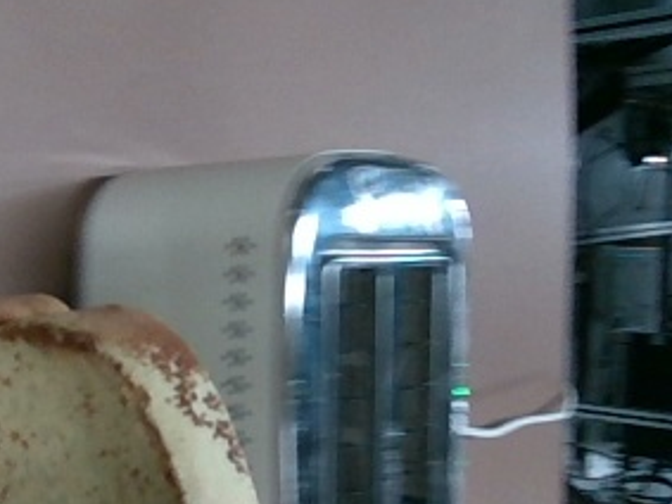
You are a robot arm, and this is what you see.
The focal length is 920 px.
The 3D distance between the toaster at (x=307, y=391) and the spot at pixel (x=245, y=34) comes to 31 cm.
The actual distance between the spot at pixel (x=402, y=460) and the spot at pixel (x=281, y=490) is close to 10 cm.
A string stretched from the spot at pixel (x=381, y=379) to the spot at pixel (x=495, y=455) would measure 50 cm.
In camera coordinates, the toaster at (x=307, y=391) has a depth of 43 cm.
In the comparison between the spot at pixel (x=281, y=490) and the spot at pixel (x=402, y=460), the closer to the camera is the spot at pixel (x=281, y=490).
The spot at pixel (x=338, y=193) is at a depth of 44 cm.
